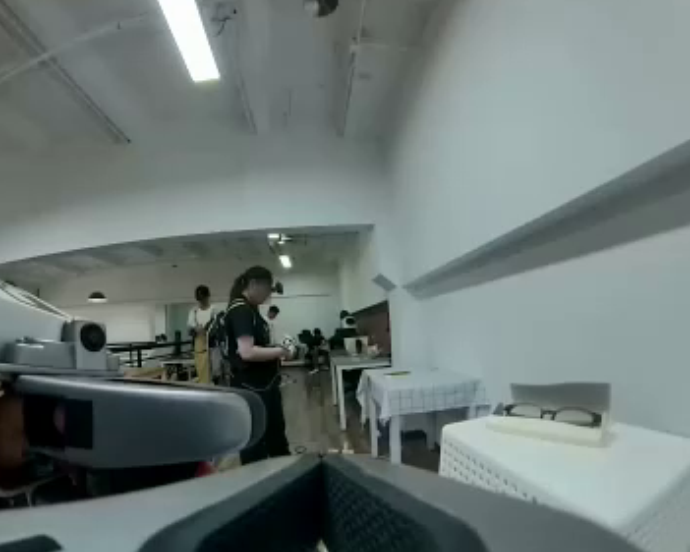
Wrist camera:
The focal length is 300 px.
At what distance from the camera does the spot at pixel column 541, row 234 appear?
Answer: 1.21 m.
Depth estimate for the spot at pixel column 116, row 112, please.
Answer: 2.40 m.
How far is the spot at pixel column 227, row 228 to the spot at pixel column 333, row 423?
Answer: 2.59 m.
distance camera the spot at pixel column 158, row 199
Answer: 2.87 m.
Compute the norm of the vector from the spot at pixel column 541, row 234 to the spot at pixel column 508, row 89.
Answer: 0.65 m.
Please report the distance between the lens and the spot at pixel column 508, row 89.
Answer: 1.13 m.
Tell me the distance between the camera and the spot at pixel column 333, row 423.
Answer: 3.35 m.
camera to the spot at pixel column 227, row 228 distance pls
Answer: 2.91 m.
